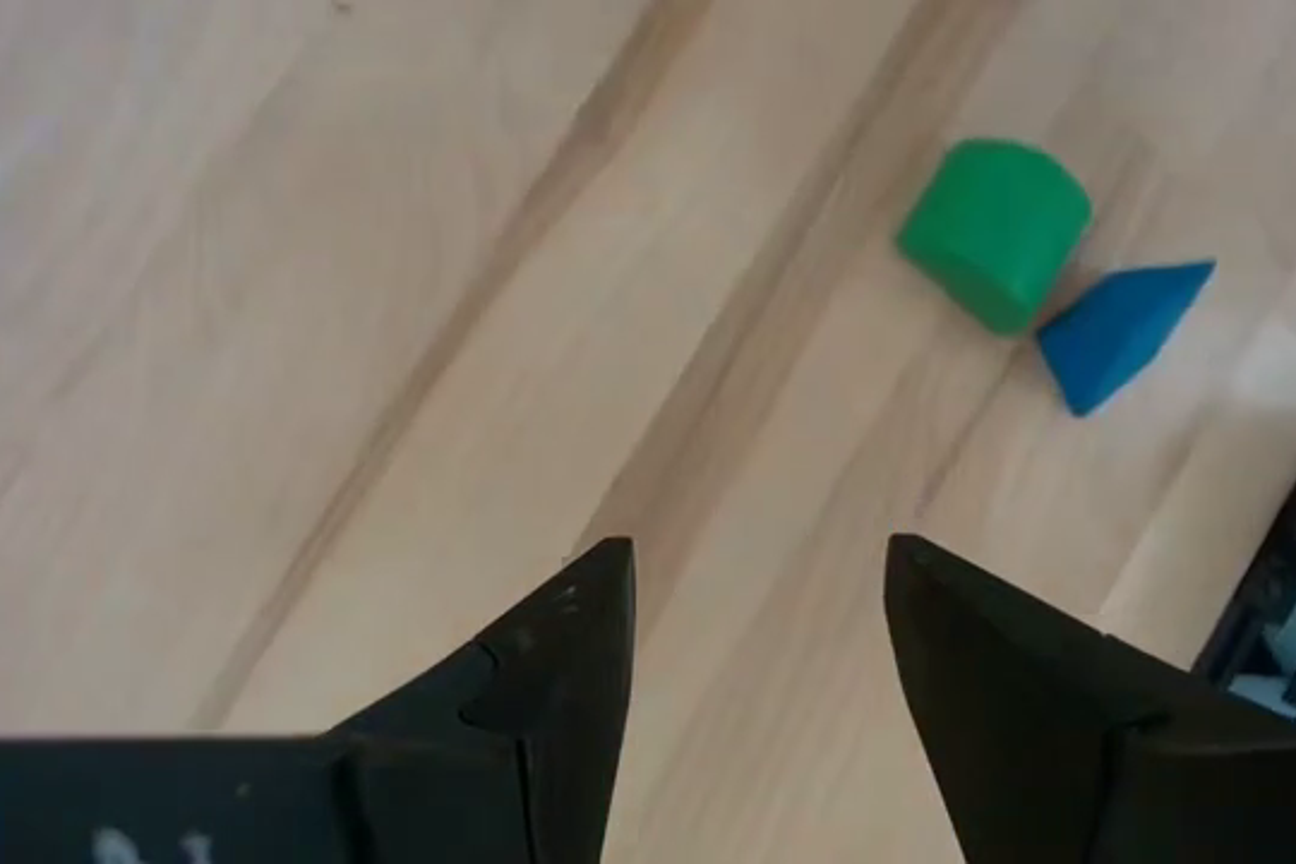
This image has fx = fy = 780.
Suppose I mirror this picture across its horizontal axis. Would the blue wedge at pixel [1122, 334] then appear on the left or right?
Right
If the right half of the photo were blacked out, could you still see the blue wedge at pixel [1122, 334]?
No
